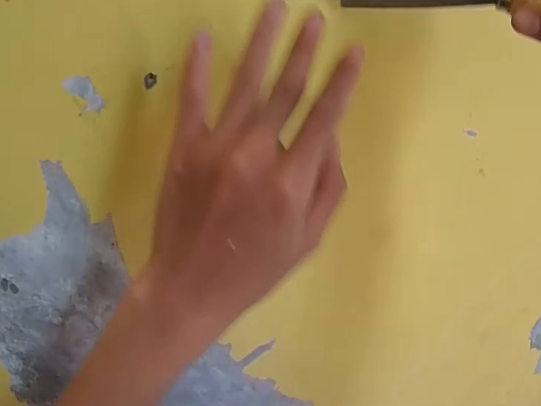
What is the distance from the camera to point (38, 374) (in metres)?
0.304

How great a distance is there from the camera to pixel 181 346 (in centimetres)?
23.0

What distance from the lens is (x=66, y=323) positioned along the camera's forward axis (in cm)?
30.4

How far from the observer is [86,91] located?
25.6 cm

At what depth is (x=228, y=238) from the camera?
0.214m

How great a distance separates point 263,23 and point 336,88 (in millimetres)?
51

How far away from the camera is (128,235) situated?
29.6 cm

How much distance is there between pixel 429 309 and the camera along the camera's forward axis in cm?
46.6

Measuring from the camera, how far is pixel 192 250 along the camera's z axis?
21.8 cm

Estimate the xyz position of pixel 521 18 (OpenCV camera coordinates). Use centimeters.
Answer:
(13.8, -11.2, 22.0)

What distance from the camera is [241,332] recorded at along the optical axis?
1.197 ft

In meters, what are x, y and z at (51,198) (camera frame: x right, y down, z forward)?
(-0.140, -0.006, 0.269)

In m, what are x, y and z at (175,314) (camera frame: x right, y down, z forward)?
(-0.049, 0.056, 0.226)
